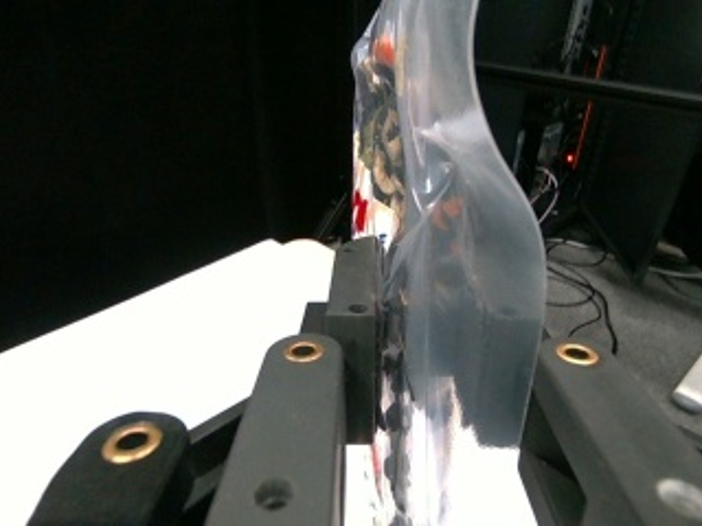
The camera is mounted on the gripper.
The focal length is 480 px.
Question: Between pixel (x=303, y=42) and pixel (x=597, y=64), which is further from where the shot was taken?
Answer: pixel (x=597, y=64)

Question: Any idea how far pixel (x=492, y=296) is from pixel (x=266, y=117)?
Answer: around 1.29 m

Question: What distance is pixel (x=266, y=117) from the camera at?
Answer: around 1.27 m

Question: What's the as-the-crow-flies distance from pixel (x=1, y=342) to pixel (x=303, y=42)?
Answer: around 1.00 m

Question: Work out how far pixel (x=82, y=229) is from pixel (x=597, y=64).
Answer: around 1.70 m

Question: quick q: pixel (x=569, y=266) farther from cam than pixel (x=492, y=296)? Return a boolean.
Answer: true

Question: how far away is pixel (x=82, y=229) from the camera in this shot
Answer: around 1.08 m

